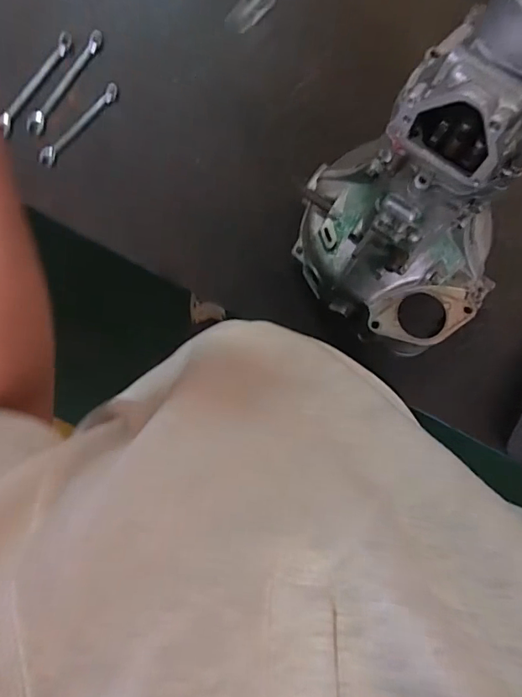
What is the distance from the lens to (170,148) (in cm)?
71.6

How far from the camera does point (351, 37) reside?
2.822 feet

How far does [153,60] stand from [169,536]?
0.733m

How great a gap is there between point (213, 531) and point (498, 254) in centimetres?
74.1

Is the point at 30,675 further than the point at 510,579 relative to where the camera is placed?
No

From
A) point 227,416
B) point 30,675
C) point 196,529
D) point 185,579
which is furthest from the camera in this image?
point 227,416

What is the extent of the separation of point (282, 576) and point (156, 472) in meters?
0.078

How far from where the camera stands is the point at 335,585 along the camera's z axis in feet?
0.603

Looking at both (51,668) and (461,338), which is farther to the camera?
(461,338)

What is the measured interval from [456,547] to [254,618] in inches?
3.85

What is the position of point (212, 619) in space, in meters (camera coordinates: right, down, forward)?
(-0.017, 0.095, 0.164)

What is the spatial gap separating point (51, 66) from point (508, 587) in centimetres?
83.8

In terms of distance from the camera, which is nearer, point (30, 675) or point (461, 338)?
point (30, 675)

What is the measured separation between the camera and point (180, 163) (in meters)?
0.721

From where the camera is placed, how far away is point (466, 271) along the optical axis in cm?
61.5

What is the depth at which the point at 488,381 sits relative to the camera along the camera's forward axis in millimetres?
766

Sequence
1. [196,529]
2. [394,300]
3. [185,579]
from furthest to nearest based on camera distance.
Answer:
[394,300] > [196,529] > [185,579]

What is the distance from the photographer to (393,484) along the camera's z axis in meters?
0.238

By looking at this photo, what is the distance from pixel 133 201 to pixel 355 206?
35.4 centimetres

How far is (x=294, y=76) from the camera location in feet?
2.338

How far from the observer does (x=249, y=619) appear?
0.550ft

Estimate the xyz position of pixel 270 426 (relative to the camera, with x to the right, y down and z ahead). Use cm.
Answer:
(0.6, 4.7, 27.9)

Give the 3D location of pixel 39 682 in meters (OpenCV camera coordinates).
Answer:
(-0.067, 0.102, 0.142)
